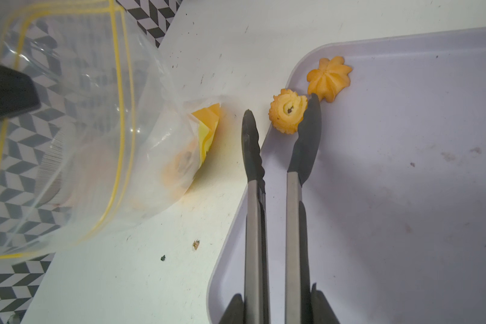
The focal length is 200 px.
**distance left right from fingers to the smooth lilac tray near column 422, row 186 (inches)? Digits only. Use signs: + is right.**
4.4

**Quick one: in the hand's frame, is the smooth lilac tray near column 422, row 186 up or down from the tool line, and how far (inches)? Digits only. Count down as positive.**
-1.0

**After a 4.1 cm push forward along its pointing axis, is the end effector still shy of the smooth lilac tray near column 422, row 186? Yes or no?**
yes

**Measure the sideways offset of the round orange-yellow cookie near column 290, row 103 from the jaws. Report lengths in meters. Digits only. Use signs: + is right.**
0.027

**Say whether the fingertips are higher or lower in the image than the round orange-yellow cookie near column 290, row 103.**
lower

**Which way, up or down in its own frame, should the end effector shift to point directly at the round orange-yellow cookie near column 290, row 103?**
up

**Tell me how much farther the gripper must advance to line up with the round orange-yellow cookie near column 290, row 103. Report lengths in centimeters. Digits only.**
14.2

